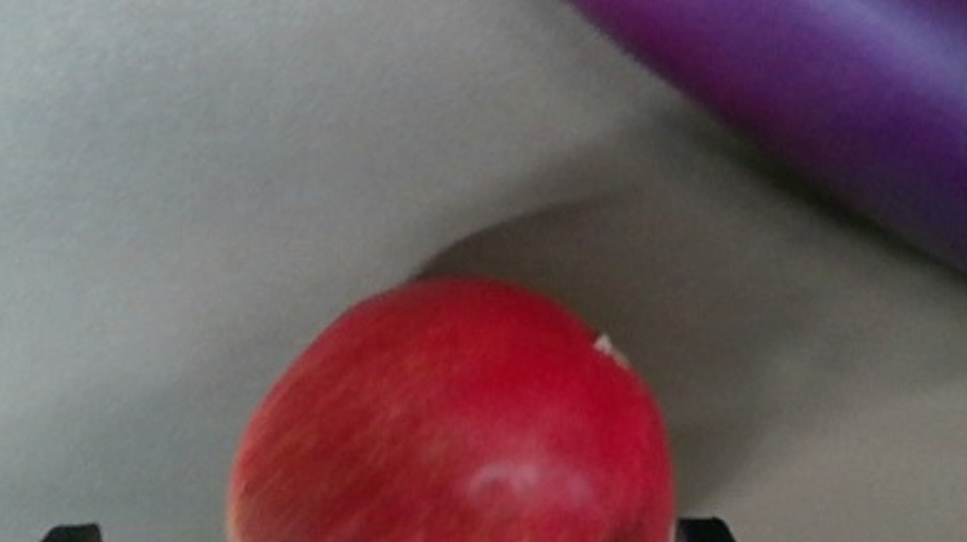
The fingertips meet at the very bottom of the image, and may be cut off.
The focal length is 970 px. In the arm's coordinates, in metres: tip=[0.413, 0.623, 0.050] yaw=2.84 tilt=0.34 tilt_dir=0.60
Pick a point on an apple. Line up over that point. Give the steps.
Apple: pixel (456, 510)
Going straight down, the gripper lands at: (392, 538)
Offset right in the image ≈ 0.014 m
Offset up in the image ≈ 0.019 m
Image right, in the arm's axes = (cos(yaw), sin(yaw)) = (cos(2.84), sin(2.84)) = (-0.955, 0.297)
Image up, in the arm's axes = (-sin(yaw), cos(yaw)) = (-0.297, -0.955)
Move = offset right · image right + offset up · image up = 0.014 · (-0.955, 0.297) + 0.019 · (-0.297, -0.955) = (-0.019, -0.014) m
New position = tip + move = (0.413, 0.623) + (-0.019, -0.014) = (0.394, 0.609) m
Length of the move = √((-0.019)² + (-0.014)²) = 0.024 m
Lined up before the move (within 0.02 m)? 0.024 ≥ 0.02, so no
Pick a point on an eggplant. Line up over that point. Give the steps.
Eggplant: pixel (798, 6)
Going straight down, the gripper lands at: (392, 538)
Offset right in the image ≈ 0.057 m
Offset up in the image ≈ 0.090 m
Image right, in the arm's axes = (cos(yaw), sin(yaw)) = (cos(2.84), sin(2.84)) = (-0.955, 0.297)
Image up, in the arm's axes = (-sin(yaw), cos(yaw)) = (-0.297, -0.955)
Move = offset right · image right + offset up · image up = 0.057 · (-0.955, 0.297) + 0.090 · (-0.297, -0.955) = (-0.081, -0.069) m
New position = tip + move = (0.413, 0.623) + (-0.081, -0.069) = (0.332, 0.554) m
Length of the move = √((-0.081)² + (-0.069)²) = 0.106 m
Lined up before the move (within 0.02 m)? 0.106 ≥ 0.02, so no
